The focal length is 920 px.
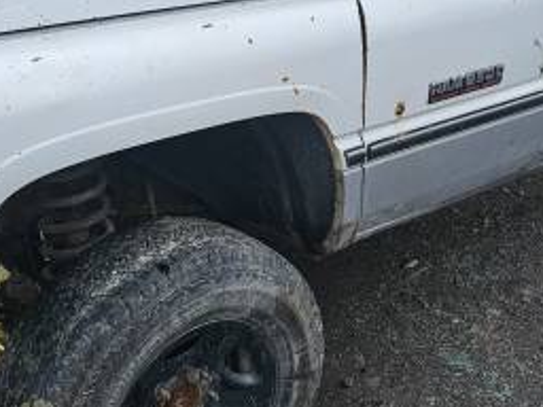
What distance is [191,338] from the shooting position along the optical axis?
2.18m

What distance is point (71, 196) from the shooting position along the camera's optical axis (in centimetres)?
208

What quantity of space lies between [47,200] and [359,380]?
1.31 m

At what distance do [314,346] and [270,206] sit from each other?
0.39 m

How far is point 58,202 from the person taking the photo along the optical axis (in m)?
2.06

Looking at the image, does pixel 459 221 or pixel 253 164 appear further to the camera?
pixel 459 221

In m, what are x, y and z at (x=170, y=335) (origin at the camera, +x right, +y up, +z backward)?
(-0.22, -0.28, -2.02)

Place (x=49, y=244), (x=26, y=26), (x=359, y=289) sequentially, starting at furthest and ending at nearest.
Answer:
(x=359, y=289) > (x=49, y=244) > (x=26, y=26)

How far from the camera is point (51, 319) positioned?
1.96 meters

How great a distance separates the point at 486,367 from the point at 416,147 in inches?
35.6

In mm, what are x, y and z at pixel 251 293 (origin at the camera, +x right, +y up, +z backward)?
(-47, -205, -2147)

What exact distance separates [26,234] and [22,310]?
227 mm

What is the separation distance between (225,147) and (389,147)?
43 cm

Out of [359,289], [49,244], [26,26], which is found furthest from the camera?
[359,289]

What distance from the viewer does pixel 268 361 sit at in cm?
232

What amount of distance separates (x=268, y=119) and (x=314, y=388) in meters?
0.70

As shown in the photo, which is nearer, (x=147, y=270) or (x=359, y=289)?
(x=147, y=270)

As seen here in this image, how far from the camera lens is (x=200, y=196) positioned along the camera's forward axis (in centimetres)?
257

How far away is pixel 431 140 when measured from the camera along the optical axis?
2562 mm

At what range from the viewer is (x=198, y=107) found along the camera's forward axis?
1976 mm

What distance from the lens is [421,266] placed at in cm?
361

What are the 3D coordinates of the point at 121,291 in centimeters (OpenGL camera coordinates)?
(-31, -18, -196)
